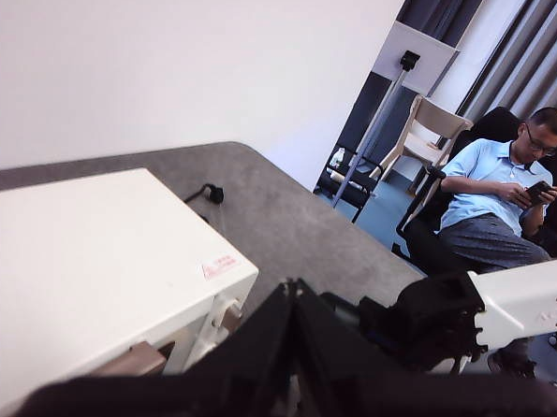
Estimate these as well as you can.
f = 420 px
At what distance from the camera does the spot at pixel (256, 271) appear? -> 45.2 centimeters
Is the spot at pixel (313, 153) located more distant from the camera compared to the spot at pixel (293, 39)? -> yes
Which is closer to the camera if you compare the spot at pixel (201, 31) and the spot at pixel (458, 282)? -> the spot at pixel (458, 282)
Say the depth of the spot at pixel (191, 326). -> 41.0 centimeters
